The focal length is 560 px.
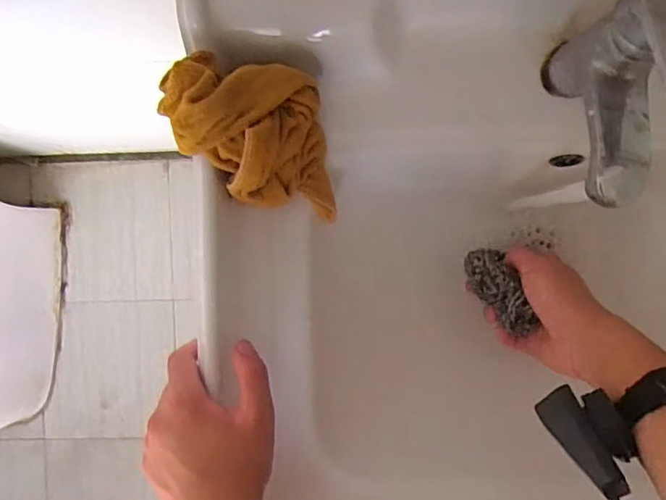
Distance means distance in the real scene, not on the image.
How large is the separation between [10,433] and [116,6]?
91.6 centimetres

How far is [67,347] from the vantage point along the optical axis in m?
1.198

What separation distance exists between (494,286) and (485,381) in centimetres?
17.5

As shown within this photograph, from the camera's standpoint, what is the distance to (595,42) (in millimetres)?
359

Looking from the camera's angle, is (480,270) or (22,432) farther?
(22,432)

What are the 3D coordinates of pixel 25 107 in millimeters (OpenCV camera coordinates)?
(-558, -258, 1011)

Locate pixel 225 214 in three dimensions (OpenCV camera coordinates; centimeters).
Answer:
(-8.2, -2.7, 42.3)

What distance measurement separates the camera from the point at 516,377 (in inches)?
24.44

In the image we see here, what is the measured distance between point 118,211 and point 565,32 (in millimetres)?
999

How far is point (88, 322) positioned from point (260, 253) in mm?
889

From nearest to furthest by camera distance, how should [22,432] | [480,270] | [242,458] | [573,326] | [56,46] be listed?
[242,458]
[573,326]
[480,270]
[56,46]
[22,432]

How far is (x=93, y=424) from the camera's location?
121.9 cm

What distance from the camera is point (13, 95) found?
3.246ft

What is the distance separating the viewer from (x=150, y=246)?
48.16 inches

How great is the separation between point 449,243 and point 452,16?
22.1cm

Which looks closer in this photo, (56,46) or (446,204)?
(446,204)

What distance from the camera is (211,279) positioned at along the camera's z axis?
1.383 feet

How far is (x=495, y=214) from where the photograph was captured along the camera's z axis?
1.824 ft

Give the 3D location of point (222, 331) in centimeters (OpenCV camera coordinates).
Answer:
(-8.5, 6.2, 42.7)

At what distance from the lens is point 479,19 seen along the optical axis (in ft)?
1.457

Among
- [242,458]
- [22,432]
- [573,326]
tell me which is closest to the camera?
[242,458]

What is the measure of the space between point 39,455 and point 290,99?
3.793 ft

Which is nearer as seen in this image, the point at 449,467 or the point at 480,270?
the point at 480,270
